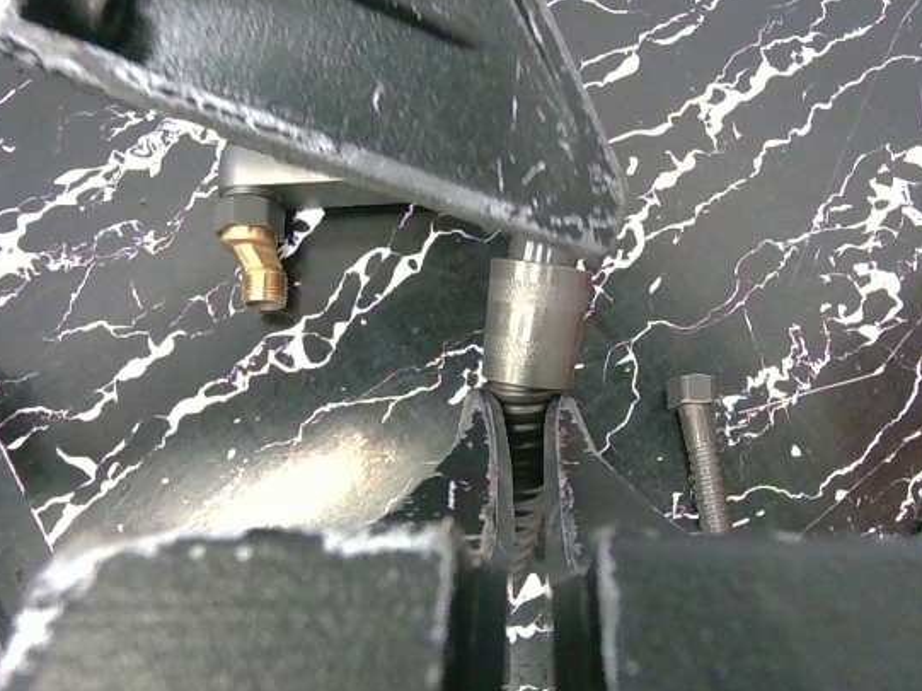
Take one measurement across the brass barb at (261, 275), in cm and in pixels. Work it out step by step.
Physical size ~ 4.0 cm
Endpoints: (243, 226), (274, 309)
Size in the image = sqrt((274 - 243)**2 + (309 - 226)**2) = 89 px
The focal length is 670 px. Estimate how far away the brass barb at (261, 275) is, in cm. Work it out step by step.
Distance from the camera = focal length * physical size / size in the image = 670 * 4.0 / 89 = 30.1 cm
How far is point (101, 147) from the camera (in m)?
0.351
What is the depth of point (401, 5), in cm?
9.3
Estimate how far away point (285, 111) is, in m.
0.089
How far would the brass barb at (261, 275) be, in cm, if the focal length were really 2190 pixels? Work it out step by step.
Distance from the camera = focal length * physical size / size in the image = 2190 * 4.0 / 89 = 98.4 cm
